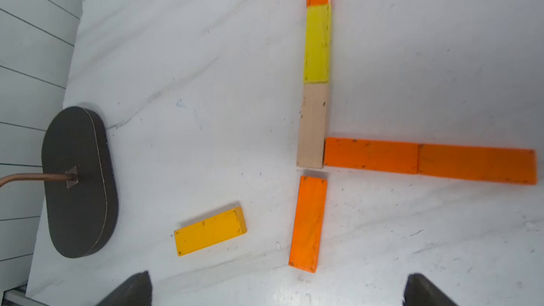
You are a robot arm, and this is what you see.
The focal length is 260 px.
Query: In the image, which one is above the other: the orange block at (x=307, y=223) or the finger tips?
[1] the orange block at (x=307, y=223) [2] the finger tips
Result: [1] the orange block at (x=307, y=223)
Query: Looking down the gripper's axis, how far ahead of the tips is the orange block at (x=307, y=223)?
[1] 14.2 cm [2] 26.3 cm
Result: [1] 14.2 cm
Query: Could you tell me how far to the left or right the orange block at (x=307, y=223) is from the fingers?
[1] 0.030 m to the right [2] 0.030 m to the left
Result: [1] 0.030 m to the right
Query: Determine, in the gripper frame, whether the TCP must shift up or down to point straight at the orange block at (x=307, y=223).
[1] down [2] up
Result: [1] down
